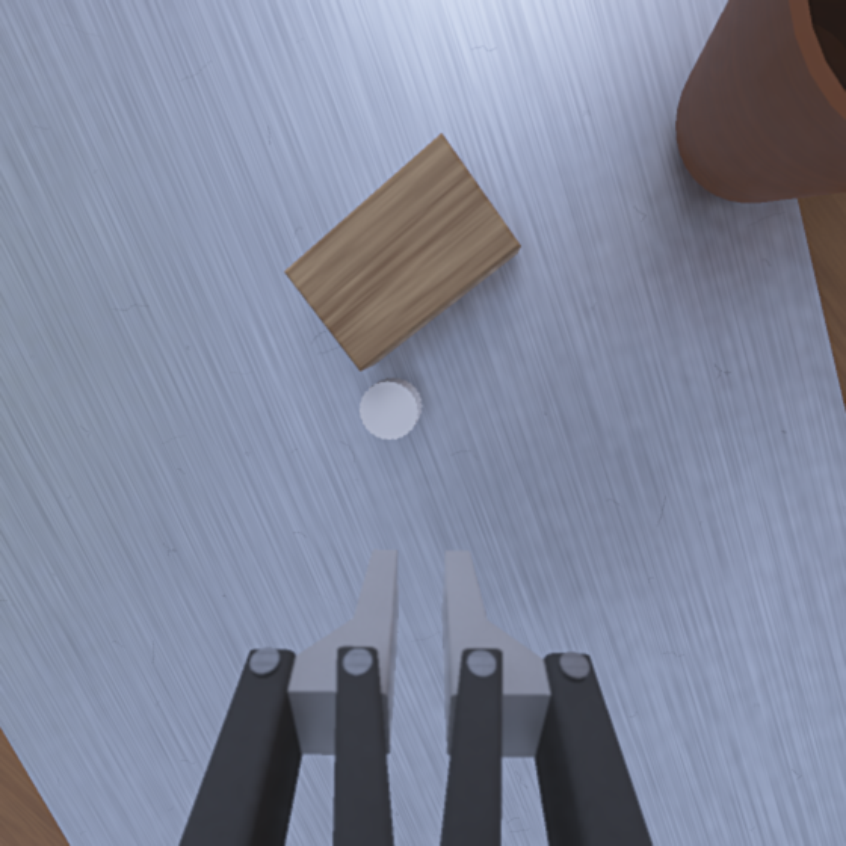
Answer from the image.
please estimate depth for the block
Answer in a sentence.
The block has a depth from the camera of 17.2 centimeters.
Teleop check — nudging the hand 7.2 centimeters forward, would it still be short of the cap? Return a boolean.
True
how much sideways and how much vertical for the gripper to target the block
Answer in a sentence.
To line the gripper up with the block, it should move 0.7 centimeters to the left and 4.8 centimeters up.
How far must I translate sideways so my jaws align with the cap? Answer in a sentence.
The left-right offset of the cap with respect to the end effector is 1.3 centimeters to the left.
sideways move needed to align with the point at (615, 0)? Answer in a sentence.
Laterally, the point at (615, 0) lies away from the gripper tips by 6.5 centimeters to the right.
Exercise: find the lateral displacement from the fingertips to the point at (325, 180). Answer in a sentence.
The side offset from the fingertips to the point at (325, 180) works out to 3.9 centimeters to the left.
